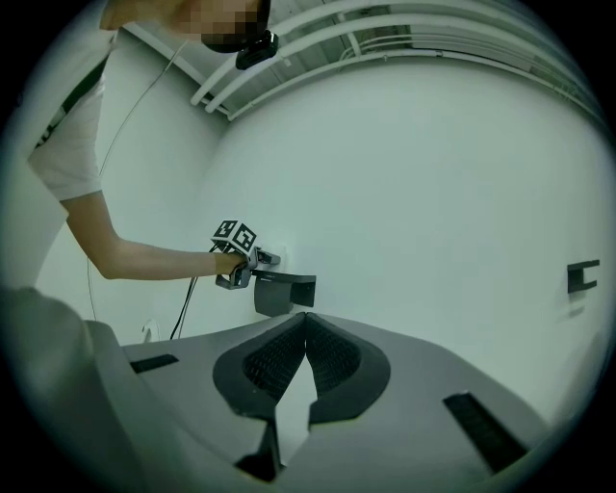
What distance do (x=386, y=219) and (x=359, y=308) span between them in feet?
0.828

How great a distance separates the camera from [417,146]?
1.184 feet

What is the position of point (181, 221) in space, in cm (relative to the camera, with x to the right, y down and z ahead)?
(-97.5, -17.3, 89.2)

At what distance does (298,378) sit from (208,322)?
0.547m

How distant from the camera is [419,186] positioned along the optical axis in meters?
0.343

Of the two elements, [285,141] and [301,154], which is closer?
[301,154]

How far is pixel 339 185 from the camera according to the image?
45.4 centimetres

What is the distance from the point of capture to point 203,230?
0.794 meters

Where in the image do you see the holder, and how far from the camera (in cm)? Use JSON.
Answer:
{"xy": [281, 292], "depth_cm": 35.5}

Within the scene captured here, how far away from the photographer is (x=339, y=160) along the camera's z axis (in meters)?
0.476

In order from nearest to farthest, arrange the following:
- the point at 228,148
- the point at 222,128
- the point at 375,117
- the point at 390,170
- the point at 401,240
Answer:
the point at 401,240 → the point at 390,170 → the point at 375,117 → the point at 228,148 → the point at 222,128

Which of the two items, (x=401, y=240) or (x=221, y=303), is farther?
(x=221, y=303)

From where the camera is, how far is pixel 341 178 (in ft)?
1.496

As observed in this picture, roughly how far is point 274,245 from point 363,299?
0.341m

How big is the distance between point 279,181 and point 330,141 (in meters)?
0.271

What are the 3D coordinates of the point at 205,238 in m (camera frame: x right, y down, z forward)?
(-0.621, -0.038, 0.762)

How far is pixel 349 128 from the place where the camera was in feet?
1.609

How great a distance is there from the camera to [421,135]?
359mm
